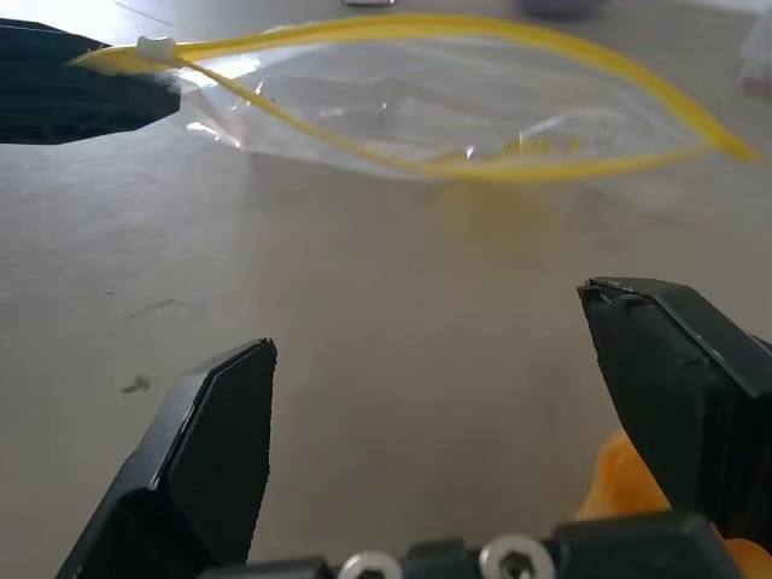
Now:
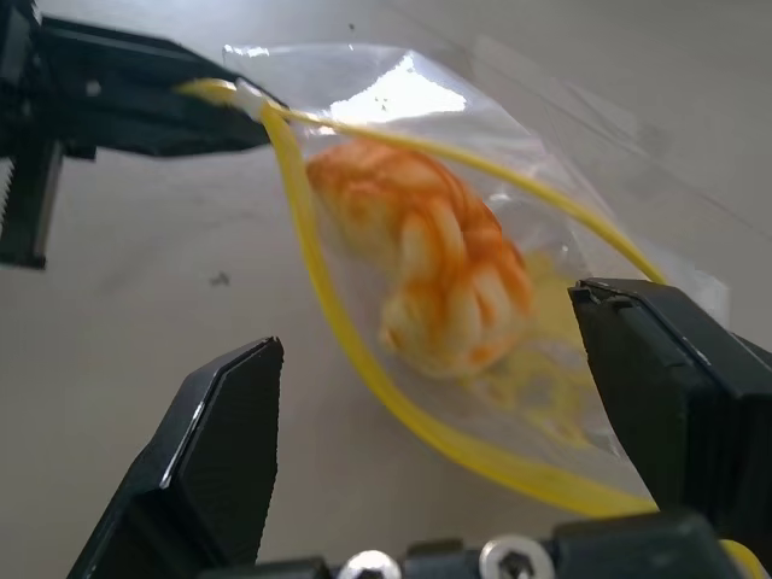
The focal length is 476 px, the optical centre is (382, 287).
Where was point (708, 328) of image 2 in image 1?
on the gripper
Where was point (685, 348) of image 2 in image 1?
on the gripper
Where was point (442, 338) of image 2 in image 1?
moved
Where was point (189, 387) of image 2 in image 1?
on the gripper
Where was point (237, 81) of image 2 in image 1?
moved
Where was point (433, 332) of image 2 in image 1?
moved
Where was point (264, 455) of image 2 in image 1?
on the gripper
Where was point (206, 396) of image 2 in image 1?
on the gripper
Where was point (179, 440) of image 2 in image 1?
on the gripper
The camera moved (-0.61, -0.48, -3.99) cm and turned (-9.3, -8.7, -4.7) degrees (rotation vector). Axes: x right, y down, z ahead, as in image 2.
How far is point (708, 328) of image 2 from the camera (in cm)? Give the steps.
Match in image 1: it moves with the camera, so can't triangulate
Depth by eye ≈ 6.8 cm
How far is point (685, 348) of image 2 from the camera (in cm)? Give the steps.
Match in image 1: it moves with the camera, so can't triangulate
Depth by eye ≈ 6.5 cm
